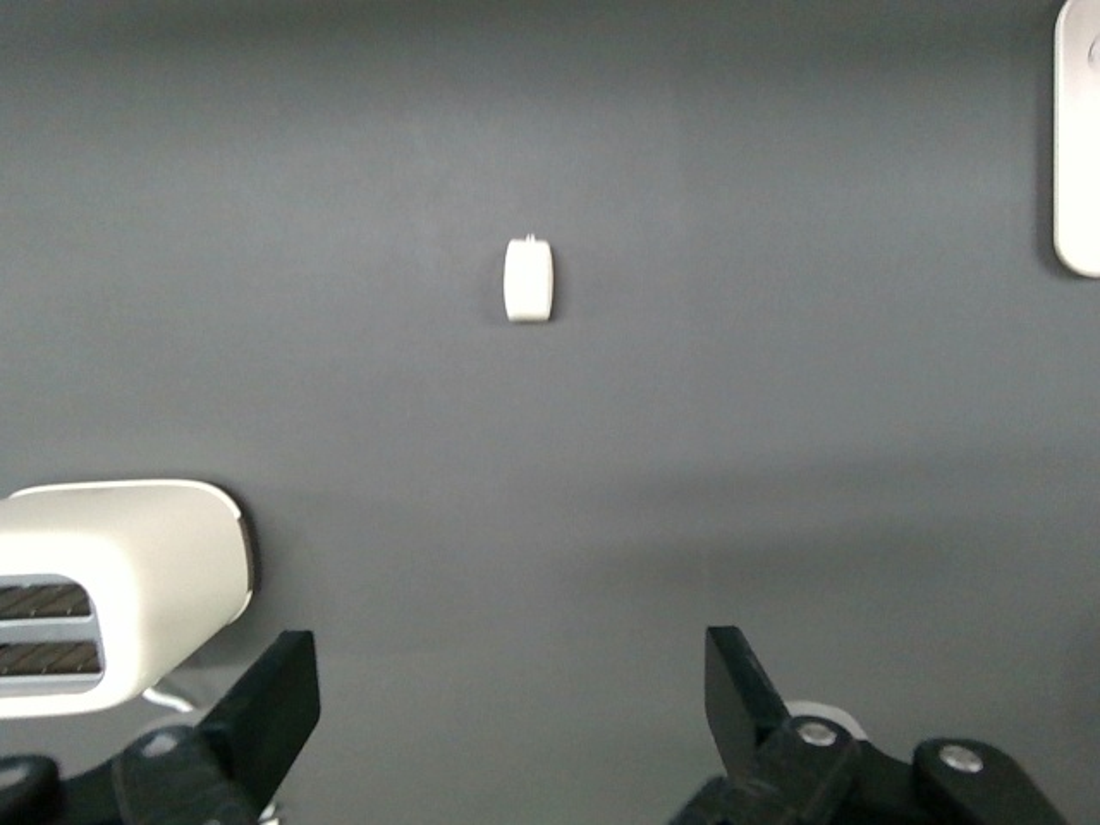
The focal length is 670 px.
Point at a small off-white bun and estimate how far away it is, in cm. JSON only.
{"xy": [531, 281], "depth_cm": 52.9}
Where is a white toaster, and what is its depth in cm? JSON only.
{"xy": [119, 583], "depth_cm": 43.6}
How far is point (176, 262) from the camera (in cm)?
56.9
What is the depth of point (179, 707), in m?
0.63
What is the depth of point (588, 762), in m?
0.63
